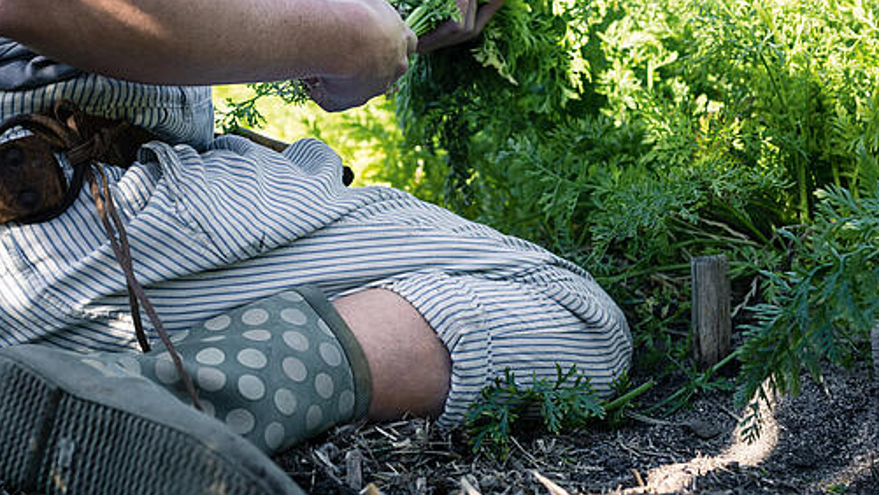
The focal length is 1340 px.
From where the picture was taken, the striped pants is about 100.8 centimeters away.
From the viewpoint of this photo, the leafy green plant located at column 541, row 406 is 108.8 centimeters away.
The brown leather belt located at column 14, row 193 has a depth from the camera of 98.6 centimeters.
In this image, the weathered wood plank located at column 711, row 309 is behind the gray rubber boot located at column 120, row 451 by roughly 40.7 centimeters.
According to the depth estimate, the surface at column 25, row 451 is 83.1 centimeters from the camera.
